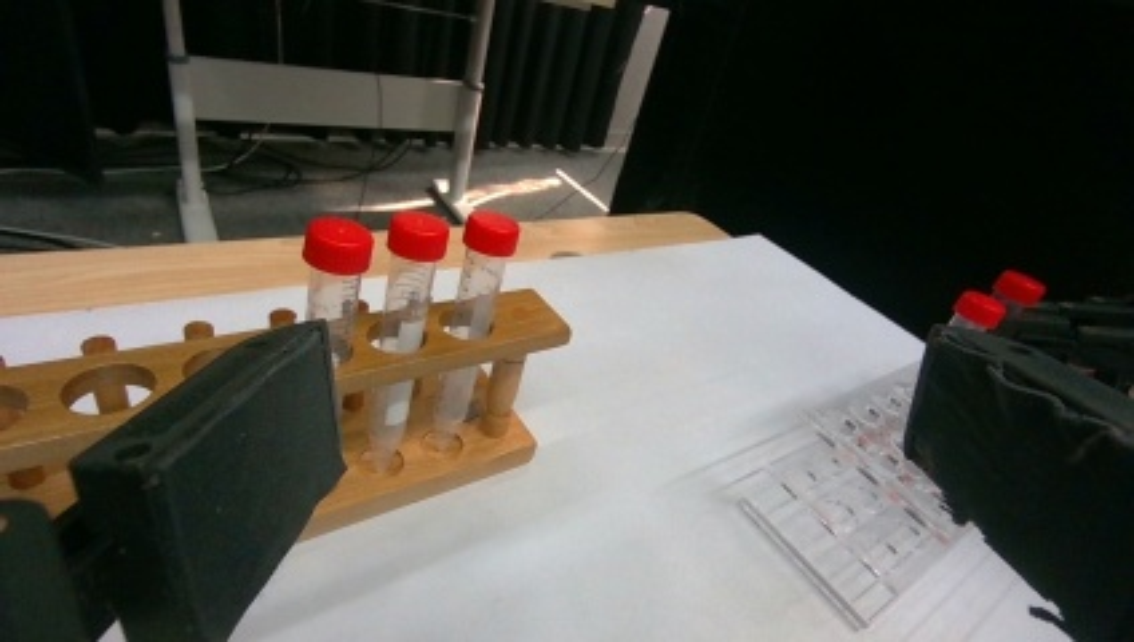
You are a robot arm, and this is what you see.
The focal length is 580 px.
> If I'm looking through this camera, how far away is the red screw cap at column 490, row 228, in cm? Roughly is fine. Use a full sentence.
Looking through the camera, the red screw cap at column 490, row 228 is about 22 centimetres away.
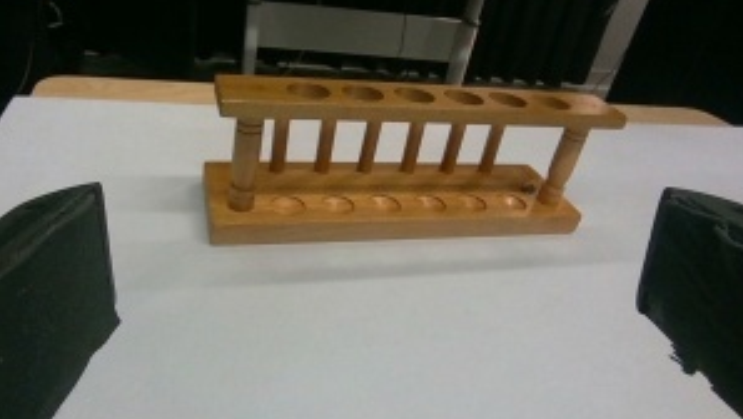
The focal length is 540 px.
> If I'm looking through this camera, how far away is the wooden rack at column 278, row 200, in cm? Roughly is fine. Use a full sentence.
Looking through the camera, the wooden rack at column 278, row 200 is about 31 centimetres away.
